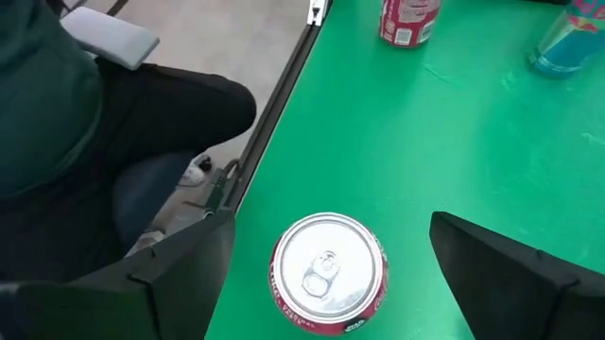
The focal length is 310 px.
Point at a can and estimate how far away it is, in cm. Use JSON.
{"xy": [328, 267], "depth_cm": 14.6}
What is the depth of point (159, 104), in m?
0.434
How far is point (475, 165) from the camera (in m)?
0.300
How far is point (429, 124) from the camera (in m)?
0.325
